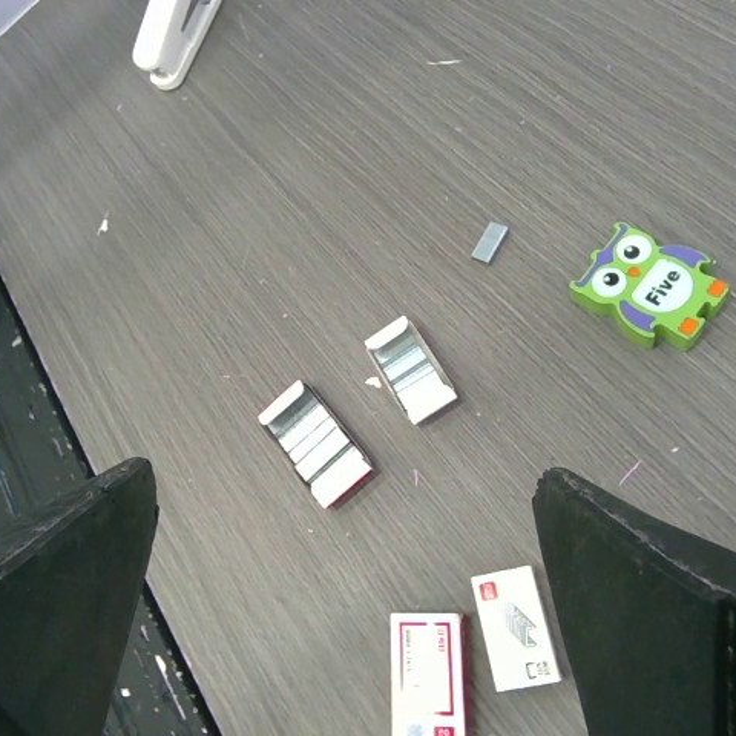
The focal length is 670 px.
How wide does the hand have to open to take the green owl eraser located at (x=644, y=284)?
6.8 centimeters

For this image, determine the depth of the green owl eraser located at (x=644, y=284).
35.4 centimeters

